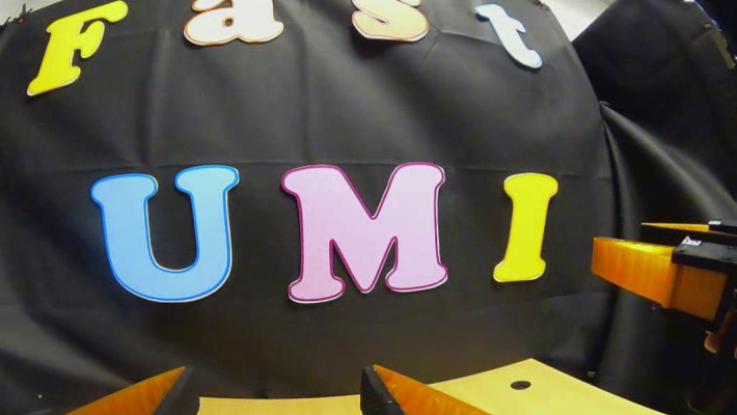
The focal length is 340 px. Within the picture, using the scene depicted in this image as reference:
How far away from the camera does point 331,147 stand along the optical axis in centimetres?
70.0

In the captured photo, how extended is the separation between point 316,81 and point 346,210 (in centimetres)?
33.6

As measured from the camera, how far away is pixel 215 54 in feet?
2.098

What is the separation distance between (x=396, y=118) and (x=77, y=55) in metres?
0.848

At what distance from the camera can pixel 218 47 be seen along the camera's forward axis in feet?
2.105

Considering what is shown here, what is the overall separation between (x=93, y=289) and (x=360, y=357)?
65.6 centimetres

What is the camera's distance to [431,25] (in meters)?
0.774

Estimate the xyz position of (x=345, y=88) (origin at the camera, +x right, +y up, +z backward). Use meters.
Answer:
(-0.041, 0.307, -0.717)

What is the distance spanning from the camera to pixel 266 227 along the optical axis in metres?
0.656

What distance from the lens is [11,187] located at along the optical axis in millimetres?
462

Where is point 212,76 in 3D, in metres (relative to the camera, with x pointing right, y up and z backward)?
(-0.331, 0.346, -0.637)

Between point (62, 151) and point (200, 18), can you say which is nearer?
point (62, 151)

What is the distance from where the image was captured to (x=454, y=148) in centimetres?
76.3

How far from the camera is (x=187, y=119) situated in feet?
2.028

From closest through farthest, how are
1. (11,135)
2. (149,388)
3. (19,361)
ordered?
(149,388)
(19,361)
(11,135)

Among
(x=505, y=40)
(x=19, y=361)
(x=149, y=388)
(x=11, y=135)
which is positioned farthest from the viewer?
(x=505, y=40)

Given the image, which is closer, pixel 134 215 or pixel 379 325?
pixel 134 215

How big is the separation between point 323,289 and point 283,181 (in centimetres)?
27.5

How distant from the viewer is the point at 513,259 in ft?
2.580

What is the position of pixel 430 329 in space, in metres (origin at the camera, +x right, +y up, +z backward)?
(0.163, -0.325, -0.747)

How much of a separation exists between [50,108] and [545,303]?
1467 millimetres

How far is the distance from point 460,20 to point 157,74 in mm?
823

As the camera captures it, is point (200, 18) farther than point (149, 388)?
Yes
